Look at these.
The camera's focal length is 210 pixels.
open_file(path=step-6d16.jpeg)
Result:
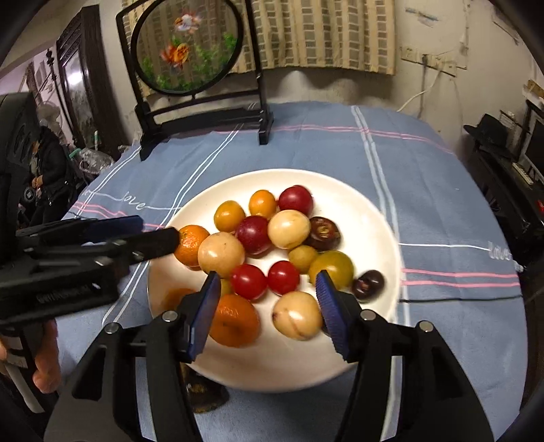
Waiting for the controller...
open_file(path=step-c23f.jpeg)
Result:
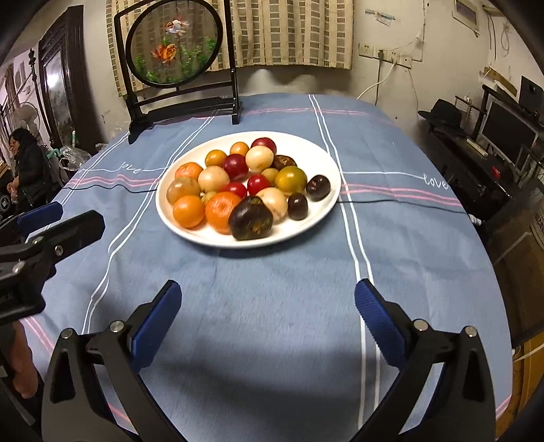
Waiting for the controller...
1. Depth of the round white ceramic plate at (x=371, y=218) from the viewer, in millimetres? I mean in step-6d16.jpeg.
210 millimeters
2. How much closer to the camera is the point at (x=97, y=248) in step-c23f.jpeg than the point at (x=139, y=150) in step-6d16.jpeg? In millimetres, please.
236 millimeters
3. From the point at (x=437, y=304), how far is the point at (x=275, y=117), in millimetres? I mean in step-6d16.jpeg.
532 millimeters
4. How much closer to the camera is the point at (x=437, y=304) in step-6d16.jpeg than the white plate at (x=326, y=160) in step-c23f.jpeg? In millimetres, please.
147 millimeters
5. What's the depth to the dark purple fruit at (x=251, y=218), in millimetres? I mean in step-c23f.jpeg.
203 millimeters
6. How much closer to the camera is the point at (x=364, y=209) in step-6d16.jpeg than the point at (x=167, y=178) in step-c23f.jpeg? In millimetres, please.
69 millimeters
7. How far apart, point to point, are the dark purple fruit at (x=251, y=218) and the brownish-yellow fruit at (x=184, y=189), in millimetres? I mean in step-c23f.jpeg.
103 millimeters
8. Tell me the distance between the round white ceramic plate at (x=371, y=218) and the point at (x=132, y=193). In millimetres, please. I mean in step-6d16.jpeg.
422 millimeters
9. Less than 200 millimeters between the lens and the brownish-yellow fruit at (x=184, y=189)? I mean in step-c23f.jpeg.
no
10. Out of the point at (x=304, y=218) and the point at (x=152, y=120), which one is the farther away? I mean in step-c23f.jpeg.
the point at (x=152, y=120)
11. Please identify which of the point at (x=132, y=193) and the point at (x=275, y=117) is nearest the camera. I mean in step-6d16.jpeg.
the point at (x=132, y=193)
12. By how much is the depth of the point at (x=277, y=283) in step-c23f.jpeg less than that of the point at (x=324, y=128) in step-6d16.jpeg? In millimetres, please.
216 millimeters
